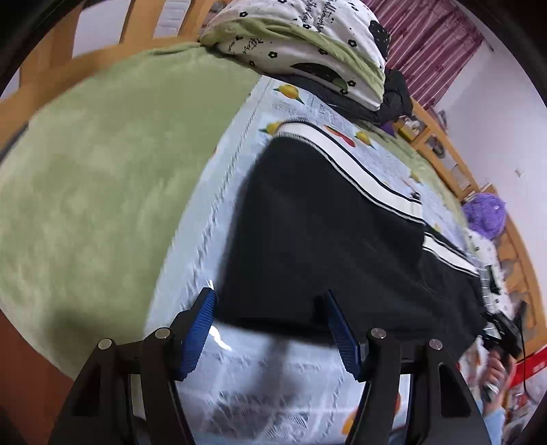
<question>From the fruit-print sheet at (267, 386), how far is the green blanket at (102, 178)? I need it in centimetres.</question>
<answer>20.0 cm</answer>
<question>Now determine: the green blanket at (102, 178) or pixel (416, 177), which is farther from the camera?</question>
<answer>pixel (416, 177)</answer>
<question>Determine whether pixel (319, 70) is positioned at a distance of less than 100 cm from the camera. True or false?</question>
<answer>true</answer>
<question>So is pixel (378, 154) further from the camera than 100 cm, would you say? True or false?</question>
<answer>false</answer>
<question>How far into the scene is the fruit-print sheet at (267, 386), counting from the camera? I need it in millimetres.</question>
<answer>113 mm</answer>
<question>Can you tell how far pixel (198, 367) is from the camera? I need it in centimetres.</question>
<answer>10.4 cm</answer>
